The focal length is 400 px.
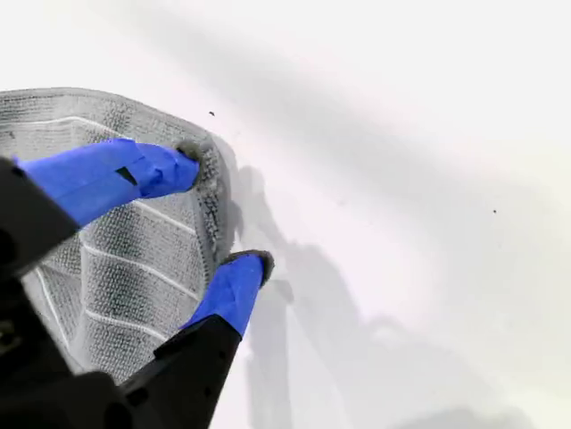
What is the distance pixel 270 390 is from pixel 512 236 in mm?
111

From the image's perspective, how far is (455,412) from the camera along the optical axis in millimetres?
145

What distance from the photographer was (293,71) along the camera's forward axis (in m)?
0.15

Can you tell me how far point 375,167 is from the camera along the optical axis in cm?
14.5

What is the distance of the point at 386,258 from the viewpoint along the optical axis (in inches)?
5.81

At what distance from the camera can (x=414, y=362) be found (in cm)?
14.8

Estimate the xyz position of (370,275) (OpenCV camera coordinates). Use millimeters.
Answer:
(31, 23, 151)

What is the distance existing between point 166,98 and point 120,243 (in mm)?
63

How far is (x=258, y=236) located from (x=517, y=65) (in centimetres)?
10.8

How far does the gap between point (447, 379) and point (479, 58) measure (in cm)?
11.0

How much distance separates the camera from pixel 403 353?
14.9cm

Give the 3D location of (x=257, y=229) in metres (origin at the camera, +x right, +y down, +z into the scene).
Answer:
(-0.013, 0.006, 0.164)

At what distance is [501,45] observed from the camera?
0.13 m

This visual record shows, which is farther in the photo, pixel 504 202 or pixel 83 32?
pixel 83 32

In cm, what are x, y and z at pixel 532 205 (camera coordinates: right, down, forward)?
(7.9, -0.3, 13.1)

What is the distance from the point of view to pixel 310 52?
14.9cm

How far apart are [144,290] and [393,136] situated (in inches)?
4.37

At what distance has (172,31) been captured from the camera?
0.550ft
